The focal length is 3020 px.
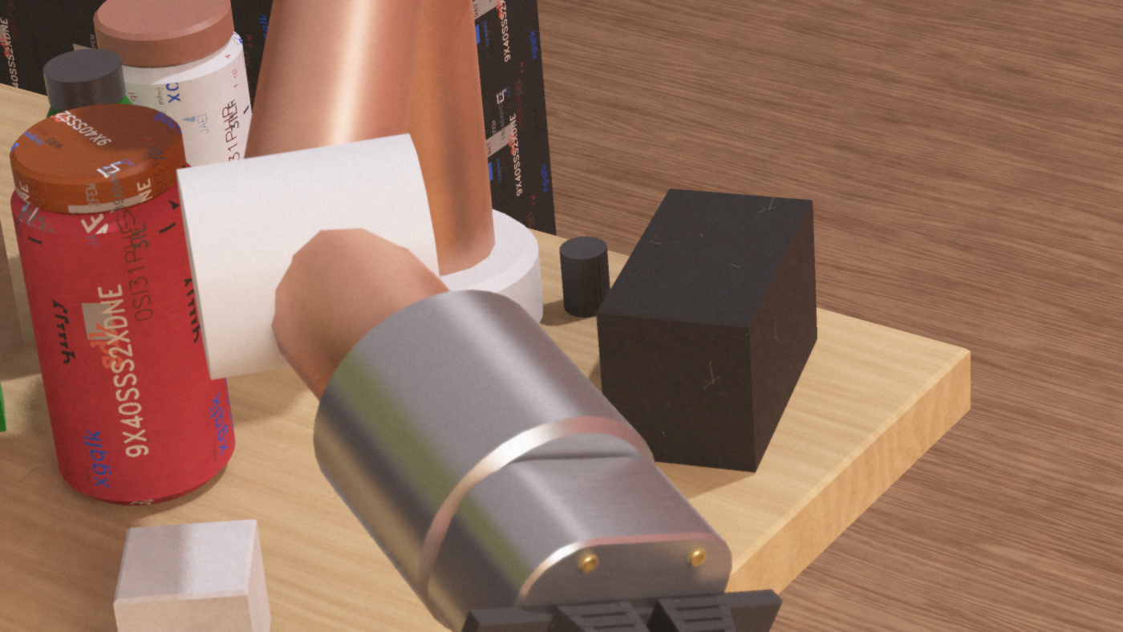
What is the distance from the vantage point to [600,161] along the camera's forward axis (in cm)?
313.2

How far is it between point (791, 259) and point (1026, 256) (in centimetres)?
182.0

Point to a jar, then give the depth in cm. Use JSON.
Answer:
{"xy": [117, 305], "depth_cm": 105.2}

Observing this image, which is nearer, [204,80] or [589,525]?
[589,525]

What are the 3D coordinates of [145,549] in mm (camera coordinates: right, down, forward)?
(-138, 77, 997)

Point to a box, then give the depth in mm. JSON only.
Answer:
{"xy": [711, 326], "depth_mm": 1063}

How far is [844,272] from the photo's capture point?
2894 millimetres

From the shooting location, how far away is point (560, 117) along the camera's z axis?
322.9cm

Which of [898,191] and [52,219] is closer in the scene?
[52,219]

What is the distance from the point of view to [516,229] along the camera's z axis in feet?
3.904

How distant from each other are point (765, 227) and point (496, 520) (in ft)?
1.328

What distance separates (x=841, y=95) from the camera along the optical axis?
3227 mm

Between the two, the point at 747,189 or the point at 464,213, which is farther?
the point at 747,189

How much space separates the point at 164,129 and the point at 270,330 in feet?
0.791

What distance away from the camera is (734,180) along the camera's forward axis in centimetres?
307.5

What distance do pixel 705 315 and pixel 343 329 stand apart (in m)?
0.281

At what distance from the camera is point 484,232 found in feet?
3.826

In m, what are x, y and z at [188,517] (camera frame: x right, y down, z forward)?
(-0.135, 0.073, 1.092)

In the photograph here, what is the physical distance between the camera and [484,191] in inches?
45.73
